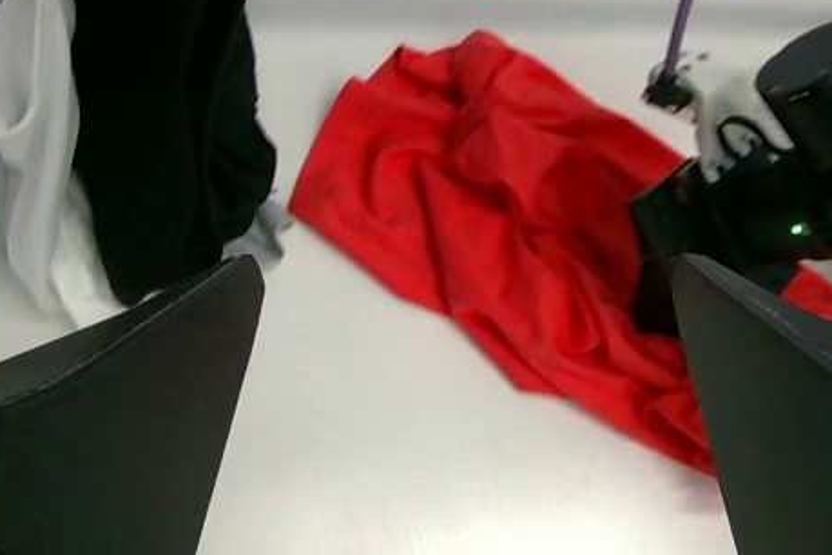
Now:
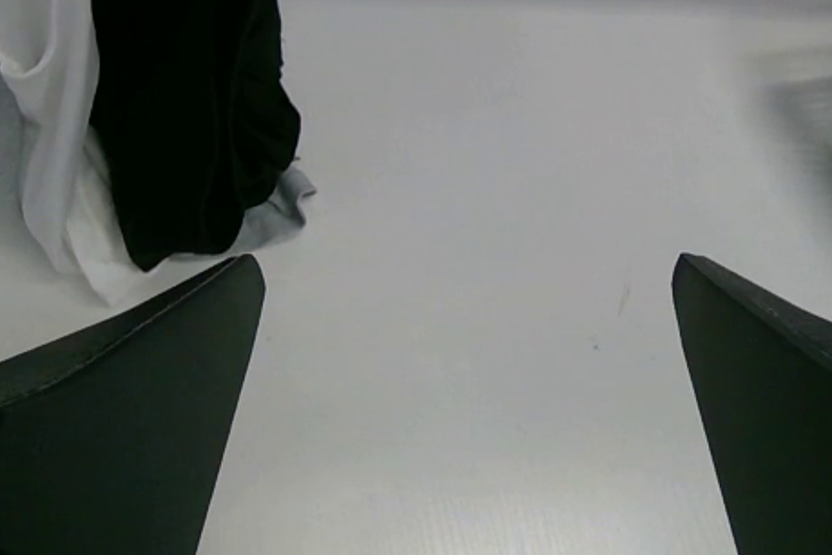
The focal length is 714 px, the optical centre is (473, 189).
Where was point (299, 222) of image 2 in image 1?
[278, 253]
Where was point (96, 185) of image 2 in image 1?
[79, 226]
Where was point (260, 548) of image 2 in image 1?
out of view
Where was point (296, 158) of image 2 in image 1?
[273, 191]
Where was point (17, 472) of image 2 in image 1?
on the gripper
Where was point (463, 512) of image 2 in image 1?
[440, 529]
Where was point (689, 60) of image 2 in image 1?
hidden
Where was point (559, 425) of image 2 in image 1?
[531, 442]
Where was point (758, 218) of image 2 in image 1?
hidden
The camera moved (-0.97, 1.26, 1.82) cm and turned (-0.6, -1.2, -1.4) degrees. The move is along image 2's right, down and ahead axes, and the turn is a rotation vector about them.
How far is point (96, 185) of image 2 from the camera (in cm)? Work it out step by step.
Same point in image 1: (79, 226)
Lens distortion: small
Without the rotation = (79, 226) rotated by (0.6, 1.2, 1.4) degrees = (98, 209)
Shift in y = 209 - 185 = 24 px
Pixels from centre = 209 - 189 = 20 px
Depth = (focal length * move down - pixels from centre * move ahead) / shift = (714 * 1.26 - 20 * 1.82) / 24 = (899.64 - 36.4) / 24 = 863.24 / 24 = 36.0 cm
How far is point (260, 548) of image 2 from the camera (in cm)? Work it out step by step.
Same point in image 1: out of view, so can't triangulate
Estimated depth ~ 35.1 cm
